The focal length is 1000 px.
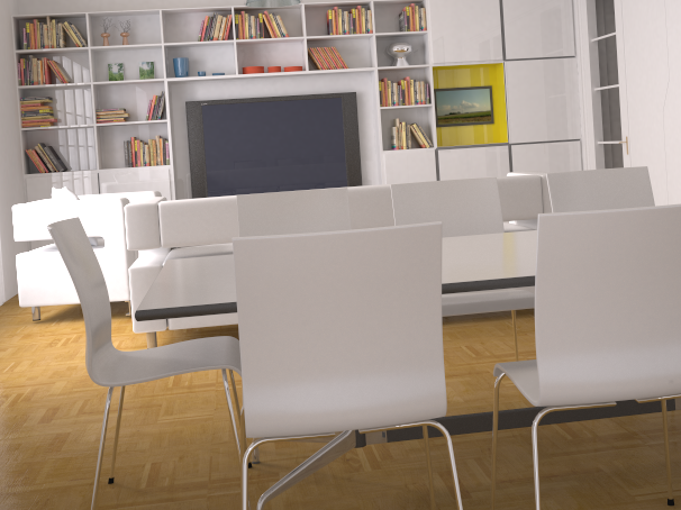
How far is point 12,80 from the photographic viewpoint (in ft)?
29.7

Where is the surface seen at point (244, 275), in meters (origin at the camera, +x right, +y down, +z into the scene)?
(-0.21, 0.04, 2.25)

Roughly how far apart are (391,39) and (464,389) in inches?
237

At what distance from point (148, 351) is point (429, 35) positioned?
675cm

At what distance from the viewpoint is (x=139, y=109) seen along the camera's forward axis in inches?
379

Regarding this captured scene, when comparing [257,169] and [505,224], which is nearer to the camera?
[505,224]

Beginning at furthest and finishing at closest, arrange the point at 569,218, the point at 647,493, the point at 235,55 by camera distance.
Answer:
the point at 235,55 > the point at 647,493 > the point at 569,218

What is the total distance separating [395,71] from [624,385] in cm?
775

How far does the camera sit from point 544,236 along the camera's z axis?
2.30 metres

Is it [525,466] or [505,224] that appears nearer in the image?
[525,466]

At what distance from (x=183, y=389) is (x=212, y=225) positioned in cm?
118

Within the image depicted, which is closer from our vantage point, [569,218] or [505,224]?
[569,218]

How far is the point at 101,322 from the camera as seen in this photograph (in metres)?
3.36

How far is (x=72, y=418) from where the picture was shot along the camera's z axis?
4.47 metres

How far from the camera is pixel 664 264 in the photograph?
235 cm

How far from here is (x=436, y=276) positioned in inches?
90.9

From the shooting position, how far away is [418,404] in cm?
236

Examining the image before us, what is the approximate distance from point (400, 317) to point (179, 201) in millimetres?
3565

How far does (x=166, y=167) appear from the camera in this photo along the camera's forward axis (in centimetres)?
943

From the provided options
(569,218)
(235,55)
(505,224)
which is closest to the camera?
(569,218)

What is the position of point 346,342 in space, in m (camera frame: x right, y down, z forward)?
(0.02, 0.20, 2.31)

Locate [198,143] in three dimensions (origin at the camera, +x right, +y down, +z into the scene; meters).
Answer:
(-1.37, -1.08, 9.62)

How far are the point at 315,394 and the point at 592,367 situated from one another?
0.67m
